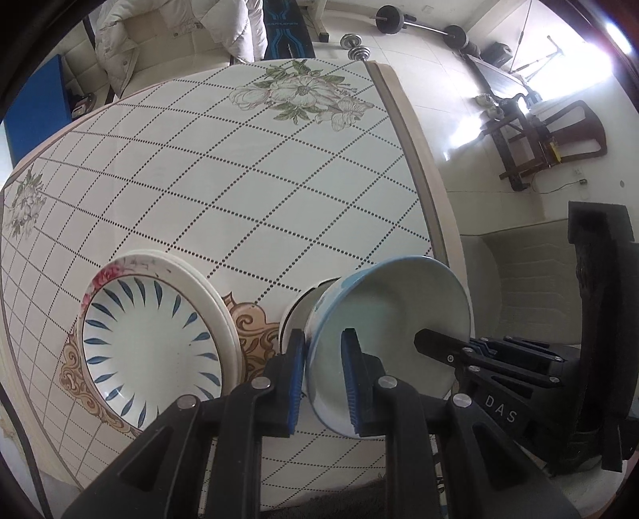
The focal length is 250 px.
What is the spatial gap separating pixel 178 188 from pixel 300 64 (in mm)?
251

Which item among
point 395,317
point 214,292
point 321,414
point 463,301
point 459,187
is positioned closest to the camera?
point 321,414

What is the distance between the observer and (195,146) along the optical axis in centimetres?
23.6

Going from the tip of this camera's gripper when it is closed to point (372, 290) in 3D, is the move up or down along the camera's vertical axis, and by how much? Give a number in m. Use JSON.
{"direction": "up", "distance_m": 0.022}

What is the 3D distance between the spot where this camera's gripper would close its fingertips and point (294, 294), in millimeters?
129

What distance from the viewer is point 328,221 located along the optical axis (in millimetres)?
267

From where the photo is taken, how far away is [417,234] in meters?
0.29

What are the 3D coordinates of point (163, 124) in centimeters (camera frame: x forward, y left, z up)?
(22.6, 20.4, 19.1)

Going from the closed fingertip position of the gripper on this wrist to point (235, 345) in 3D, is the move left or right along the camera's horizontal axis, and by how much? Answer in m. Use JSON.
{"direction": "left", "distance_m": 0.076}

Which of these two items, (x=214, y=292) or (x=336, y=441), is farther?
(x=336, y=441)

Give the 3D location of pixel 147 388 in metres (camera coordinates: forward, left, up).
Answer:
(0.196, 0.191, -0.129)

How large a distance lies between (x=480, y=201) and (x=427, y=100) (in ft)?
2.36

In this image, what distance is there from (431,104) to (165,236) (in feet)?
5.38

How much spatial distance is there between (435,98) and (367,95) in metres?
1.44

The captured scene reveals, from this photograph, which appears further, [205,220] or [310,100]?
[310,100]

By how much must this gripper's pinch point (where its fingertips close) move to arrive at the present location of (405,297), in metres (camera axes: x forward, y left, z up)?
(0.031, -0.059, 0.017)

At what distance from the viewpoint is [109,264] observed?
6.96 inches

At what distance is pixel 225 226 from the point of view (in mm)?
243

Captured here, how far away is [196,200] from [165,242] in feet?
0.19

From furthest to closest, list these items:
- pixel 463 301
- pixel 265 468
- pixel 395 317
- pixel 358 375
pixel 265 468, pixel 395 317, pixel 463 301, pixel 358 375

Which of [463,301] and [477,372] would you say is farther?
[463,301]

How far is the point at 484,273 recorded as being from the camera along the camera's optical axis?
654 millimetres

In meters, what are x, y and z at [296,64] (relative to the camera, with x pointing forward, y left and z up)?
(0.265, 0.035, 0.304)

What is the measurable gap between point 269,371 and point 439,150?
1464 millimetres

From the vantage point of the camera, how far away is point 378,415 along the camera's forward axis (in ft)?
0.22

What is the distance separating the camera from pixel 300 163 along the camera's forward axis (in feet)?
0.86

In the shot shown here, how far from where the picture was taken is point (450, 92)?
122.6 centimetres
